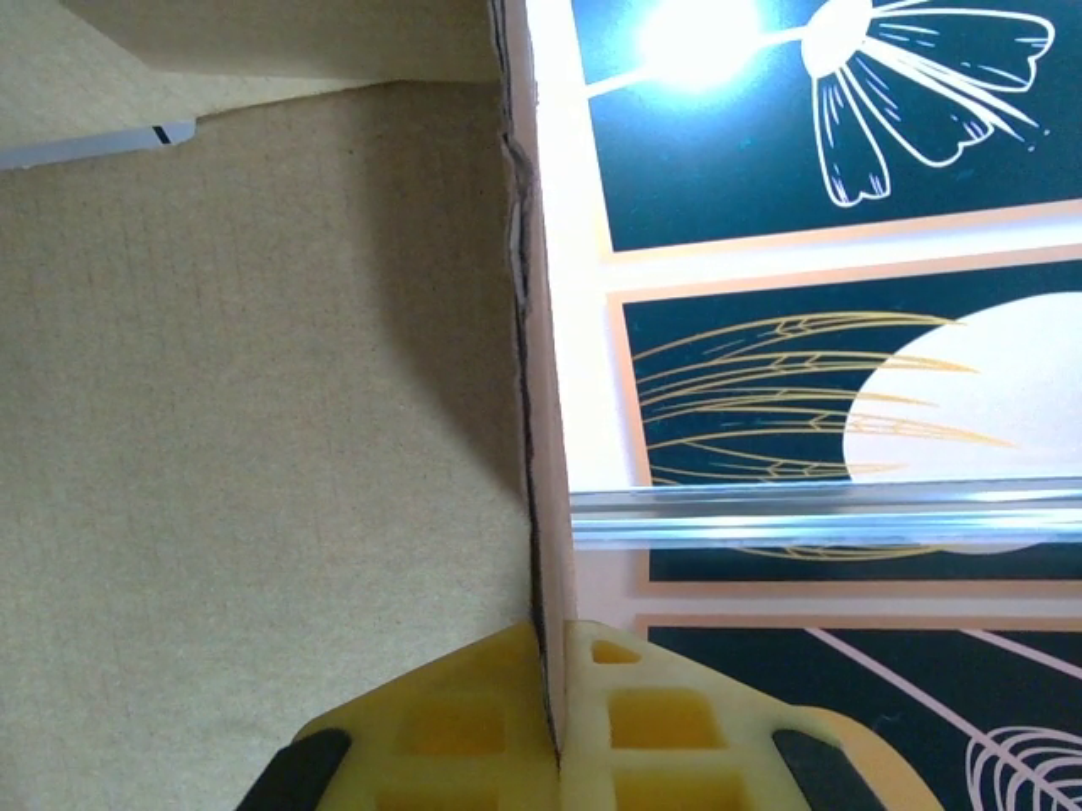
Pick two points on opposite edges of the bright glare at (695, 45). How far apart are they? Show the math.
Actual span ≈ 6.3 cm
Edge pixels: (639, 45), (758, 45)
Span in the image = 758 − 639 = 119 px
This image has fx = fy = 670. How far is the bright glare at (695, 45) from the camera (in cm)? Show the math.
Depth = focal length × actual span / span in the image = 670 × 6.3 / 119 = 35.5 cm
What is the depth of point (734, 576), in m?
0.59
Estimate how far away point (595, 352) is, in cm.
52.3
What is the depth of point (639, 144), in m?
0.40
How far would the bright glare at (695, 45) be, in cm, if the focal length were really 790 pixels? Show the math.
Depth = focal length × actual span / span in the image = 790 × 6.3 / 119 = 41.8 cm
